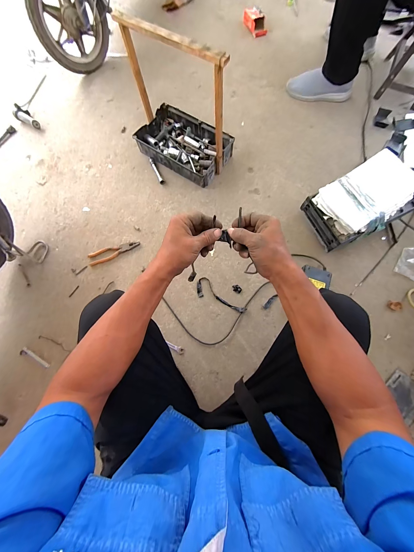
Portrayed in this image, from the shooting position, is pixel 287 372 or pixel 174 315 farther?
pixel 174 315

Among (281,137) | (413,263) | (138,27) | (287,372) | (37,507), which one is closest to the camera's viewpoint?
(37,507)

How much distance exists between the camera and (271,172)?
83.5 cm

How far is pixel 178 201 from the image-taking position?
822 mm

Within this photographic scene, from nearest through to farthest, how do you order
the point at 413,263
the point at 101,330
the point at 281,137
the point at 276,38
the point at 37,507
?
the point at 37,507, the point at 101,330, the point at 413,263, the point at 281,137, the point at 276,38

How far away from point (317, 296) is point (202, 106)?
984 mm

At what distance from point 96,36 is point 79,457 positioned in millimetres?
1453

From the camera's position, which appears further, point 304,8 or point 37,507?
point 304,8

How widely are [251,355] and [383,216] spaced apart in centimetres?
57.9

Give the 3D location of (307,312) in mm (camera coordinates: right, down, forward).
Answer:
(153, 55, 327)

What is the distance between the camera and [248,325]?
702 millimetres

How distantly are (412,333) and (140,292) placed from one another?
813 mm

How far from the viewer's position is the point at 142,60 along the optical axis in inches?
37.54

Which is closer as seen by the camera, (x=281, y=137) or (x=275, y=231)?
(x=275, y=231)

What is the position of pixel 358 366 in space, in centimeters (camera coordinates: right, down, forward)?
(21.2, 12.7, 30.0)

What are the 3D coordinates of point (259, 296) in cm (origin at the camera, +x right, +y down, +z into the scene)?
(17.9, 7.1, 72.8)

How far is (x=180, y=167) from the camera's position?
0.797 m

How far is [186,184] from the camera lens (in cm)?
83.4

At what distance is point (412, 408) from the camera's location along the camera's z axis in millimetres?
585

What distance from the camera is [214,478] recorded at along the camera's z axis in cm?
23.8

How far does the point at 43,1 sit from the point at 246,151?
2.974 feet

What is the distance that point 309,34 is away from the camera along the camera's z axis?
3.280 ft

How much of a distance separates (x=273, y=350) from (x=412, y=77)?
1334 mm
